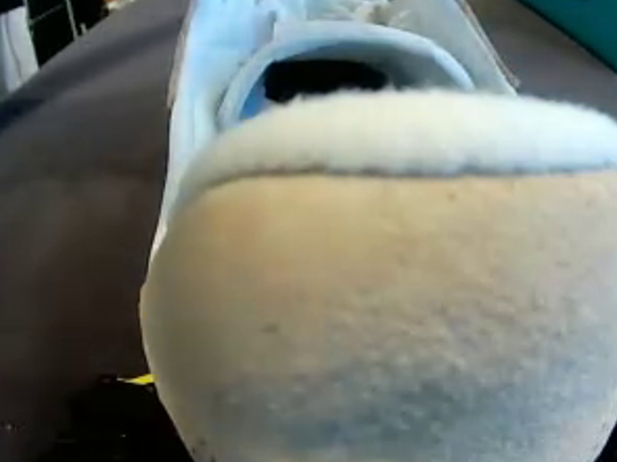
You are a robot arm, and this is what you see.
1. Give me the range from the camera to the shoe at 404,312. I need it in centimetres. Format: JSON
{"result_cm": 4.2}
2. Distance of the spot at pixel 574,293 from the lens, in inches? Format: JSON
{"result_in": 1.7}
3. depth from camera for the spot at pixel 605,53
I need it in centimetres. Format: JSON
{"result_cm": 32.0}
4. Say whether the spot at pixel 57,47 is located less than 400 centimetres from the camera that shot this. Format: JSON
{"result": true}
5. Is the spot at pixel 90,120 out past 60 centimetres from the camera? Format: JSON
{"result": false}
